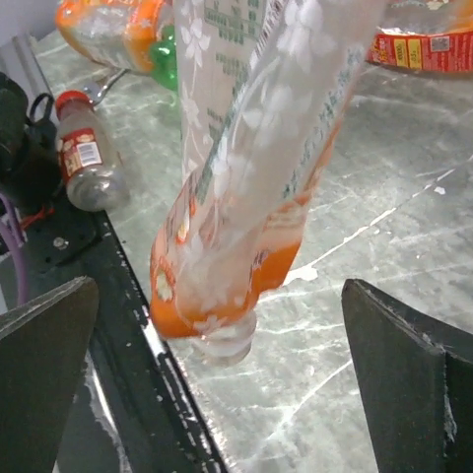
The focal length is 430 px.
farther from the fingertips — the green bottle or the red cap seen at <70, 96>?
the red cap
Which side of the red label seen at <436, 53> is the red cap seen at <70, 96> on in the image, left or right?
left
